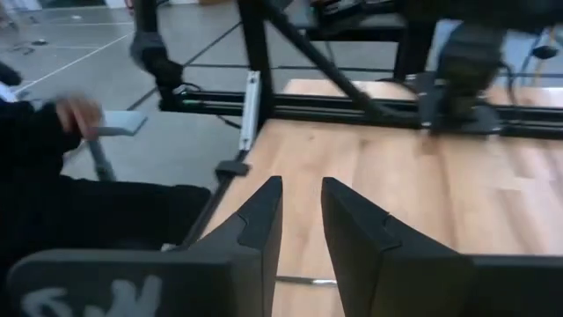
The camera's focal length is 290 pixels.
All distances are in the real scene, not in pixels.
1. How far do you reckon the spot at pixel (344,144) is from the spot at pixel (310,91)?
19.5 cm
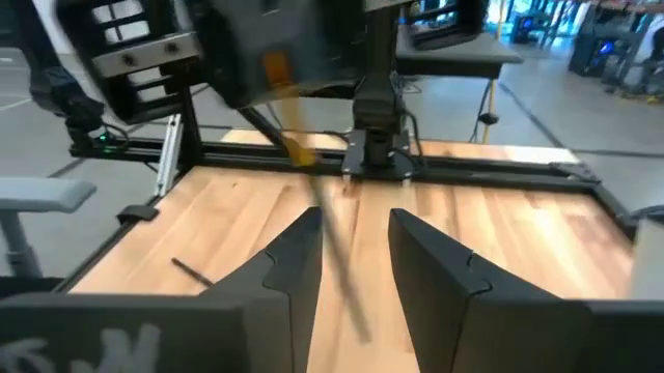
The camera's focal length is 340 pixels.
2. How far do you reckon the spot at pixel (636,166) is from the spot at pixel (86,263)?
320.2 cm
